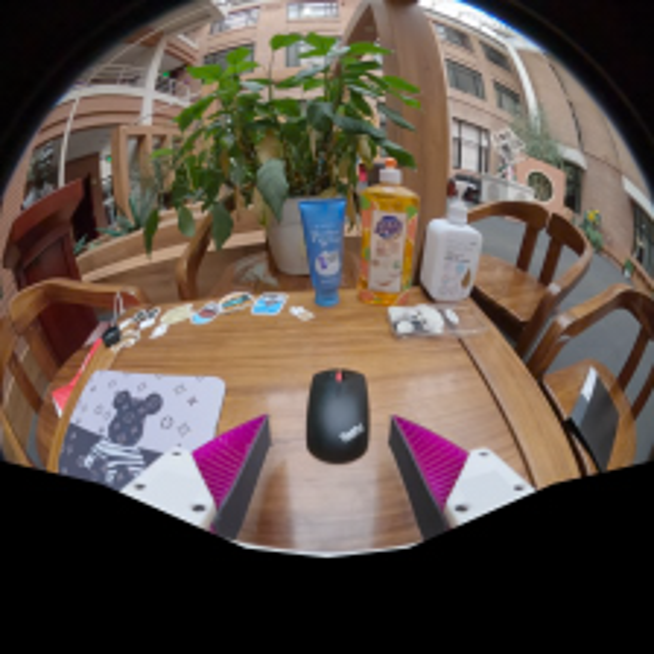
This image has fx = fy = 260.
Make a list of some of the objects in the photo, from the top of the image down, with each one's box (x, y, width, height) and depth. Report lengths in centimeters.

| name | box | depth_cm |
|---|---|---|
| orange soap bottle | [356, 158, 64, 149] | 30.0 |
| white pump bottle | [420, 181, 62, 120] | 33.6 |
| blue tube | [298, 199, 49, 108] | 32.2 |
| wooden chair | [470, 201, 123, 155] | 68.9 |
| wooden chair | [175, 213, 184, 88] | 100.3 |
| sticker | [219, 292, 35, 20] | 42.0 |
| sticker | [251, 292, 38, 23] | 40.2 |
| sticker | [190, 301, 32, 23] | 39.6 |
| clear plastic bag | [388, 304, 100, 35] | 33.7 |
| sticker | [161, 304, 32, 20] | 39.2 |
| sticker | [289, 307, 26, 14] | 38.2 |
| black computer mouse | [307, 371, 61, 93] | 20.2 |

